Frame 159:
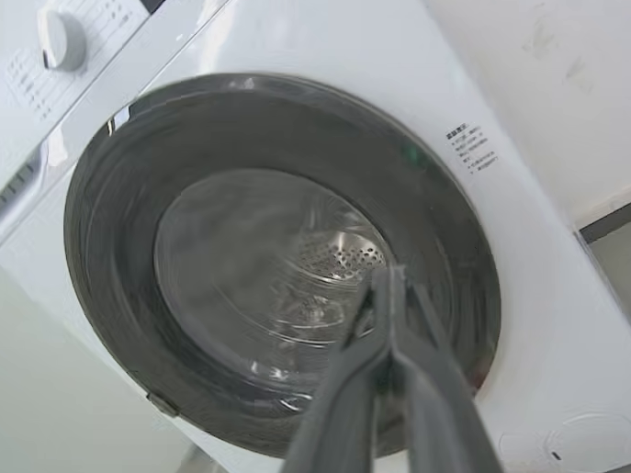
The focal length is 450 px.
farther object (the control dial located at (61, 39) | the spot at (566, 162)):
the spot at (566, 162)
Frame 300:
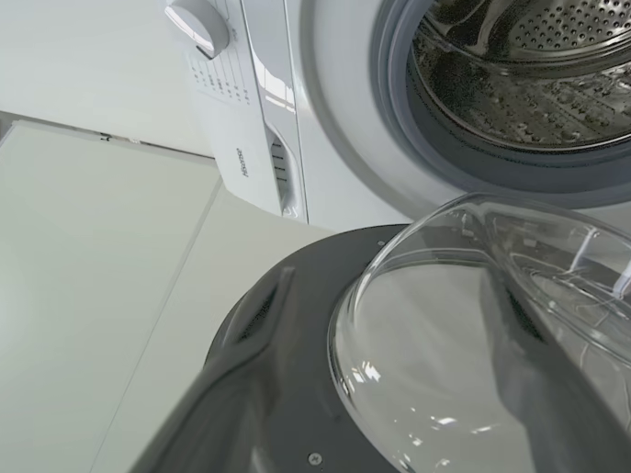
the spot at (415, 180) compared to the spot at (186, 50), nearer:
the spot at (186, 50)
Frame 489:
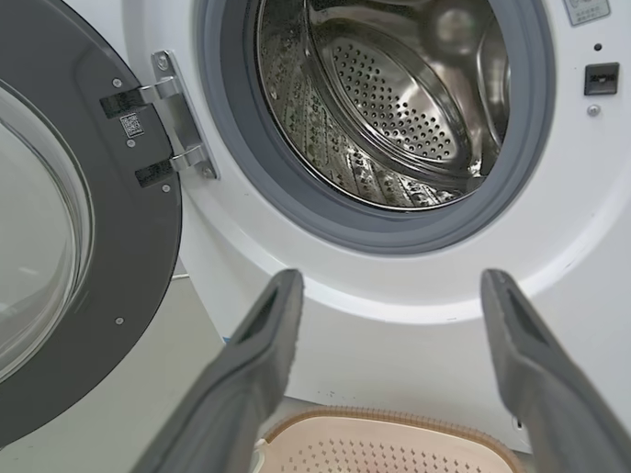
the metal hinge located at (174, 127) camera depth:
52.1 cm
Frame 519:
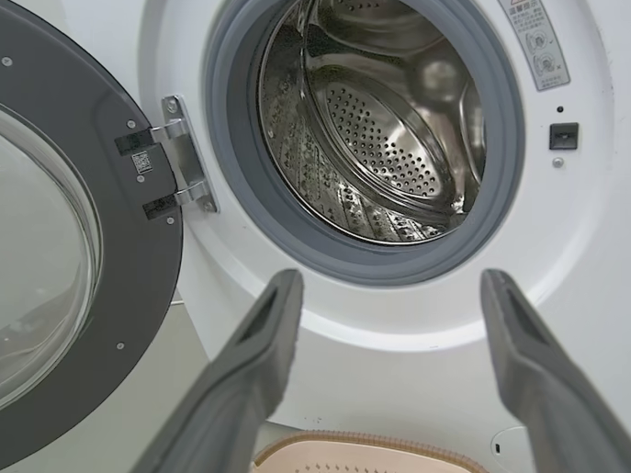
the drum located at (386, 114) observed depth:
82.0 cm
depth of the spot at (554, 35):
32.7 cm
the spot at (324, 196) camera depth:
82.1 cm
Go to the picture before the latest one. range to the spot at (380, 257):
49.7 cm
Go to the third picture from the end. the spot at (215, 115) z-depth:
54.9 cm
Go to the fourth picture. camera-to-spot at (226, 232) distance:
60.7 cm
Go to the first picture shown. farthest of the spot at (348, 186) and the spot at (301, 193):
the spot at (301, 193)
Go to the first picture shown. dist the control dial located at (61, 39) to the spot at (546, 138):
85.3 cm
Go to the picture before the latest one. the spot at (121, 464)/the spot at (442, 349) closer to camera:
the spot at (442, 349)
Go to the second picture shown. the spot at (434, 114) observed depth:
50.9 cm
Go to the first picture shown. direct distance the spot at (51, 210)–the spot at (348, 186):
36.2 cm
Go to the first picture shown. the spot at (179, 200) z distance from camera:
52.3 cm
